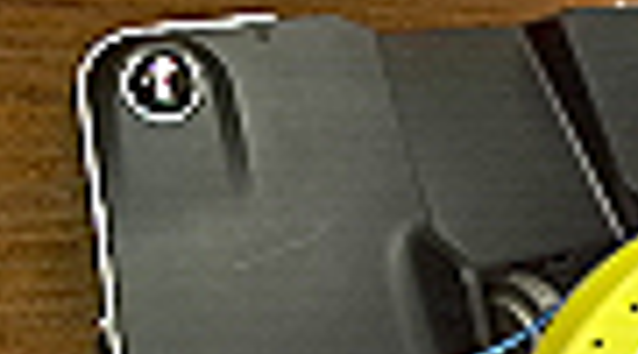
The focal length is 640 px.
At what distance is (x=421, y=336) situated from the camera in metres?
0.425

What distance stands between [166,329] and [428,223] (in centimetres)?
19.3

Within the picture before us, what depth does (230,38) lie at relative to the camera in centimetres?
49.8

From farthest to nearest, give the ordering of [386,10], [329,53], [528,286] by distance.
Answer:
[386,10] > [329,53] > [528,286]

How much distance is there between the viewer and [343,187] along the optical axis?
18.47 inches

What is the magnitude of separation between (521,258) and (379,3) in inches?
13.08

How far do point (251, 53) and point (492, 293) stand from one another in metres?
0.252

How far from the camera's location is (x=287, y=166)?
469 millimetres

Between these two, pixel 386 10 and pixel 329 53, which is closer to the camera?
pixel 329 53

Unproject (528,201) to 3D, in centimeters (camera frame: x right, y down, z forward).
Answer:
(17.8, 2.1, 53.1)

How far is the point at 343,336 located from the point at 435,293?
0.223ft

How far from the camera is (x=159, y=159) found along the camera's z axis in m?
0.454

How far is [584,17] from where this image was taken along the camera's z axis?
59.0 centimetres

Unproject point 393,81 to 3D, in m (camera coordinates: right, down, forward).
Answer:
(0.066, -0.084, 0.564)

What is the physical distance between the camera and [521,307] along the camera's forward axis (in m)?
0.377

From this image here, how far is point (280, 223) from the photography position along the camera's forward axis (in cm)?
45.1

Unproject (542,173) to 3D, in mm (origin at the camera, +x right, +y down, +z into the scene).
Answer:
(197, -3, 548)

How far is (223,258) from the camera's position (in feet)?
1.430

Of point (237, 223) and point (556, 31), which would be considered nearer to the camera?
point (237, 223)

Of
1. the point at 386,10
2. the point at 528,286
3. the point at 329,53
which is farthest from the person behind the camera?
the point at 386,10

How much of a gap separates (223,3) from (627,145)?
1.372 ft

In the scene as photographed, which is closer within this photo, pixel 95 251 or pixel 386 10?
pixel 95 251

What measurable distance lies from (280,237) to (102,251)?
0.112m
